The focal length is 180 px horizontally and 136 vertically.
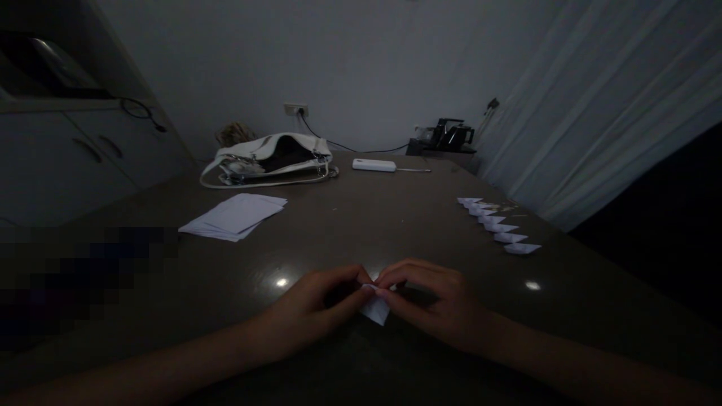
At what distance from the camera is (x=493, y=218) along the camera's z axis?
386 mm

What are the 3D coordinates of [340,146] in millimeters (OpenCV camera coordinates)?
(-200, -634, 1459)

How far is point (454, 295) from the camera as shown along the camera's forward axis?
0.15 metres

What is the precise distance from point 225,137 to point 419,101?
1.36 m

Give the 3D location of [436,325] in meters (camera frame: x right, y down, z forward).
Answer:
(0.060, 0.136, 0.151)

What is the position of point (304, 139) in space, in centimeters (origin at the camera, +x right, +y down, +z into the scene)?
(-17.2, -25.3, 51.9)

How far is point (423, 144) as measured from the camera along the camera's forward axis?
1.30 m

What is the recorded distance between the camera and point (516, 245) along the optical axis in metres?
0.31

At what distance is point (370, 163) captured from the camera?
2.017ft

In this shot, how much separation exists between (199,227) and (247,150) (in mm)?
340

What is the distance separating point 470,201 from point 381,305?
0.40 meters

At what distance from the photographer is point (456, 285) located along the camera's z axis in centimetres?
15.2

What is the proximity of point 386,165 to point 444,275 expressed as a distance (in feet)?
1.73

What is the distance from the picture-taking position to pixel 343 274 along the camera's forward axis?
17.6 centimetres

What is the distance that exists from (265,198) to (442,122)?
54.91 inches

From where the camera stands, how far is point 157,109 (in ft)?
2.94

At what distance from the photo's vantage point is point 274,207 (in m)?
0.35

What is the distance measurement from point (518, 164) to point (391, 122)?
0.94m
